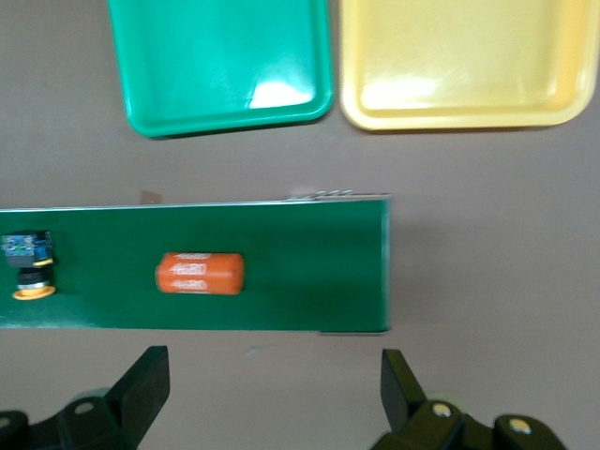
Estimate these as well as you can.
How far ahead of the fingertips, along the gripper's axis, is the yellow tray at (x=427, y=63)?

About 279 millimetres

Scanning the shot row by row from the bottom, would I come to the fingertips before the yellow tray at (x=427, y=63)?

Yes

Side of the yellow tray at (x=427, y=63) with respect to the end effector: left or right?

Right

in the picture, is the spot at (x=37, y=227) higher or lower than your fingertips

Higher

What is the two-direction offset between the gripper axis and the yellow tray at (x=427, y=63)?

159 millimetres right; 218 millimetres up

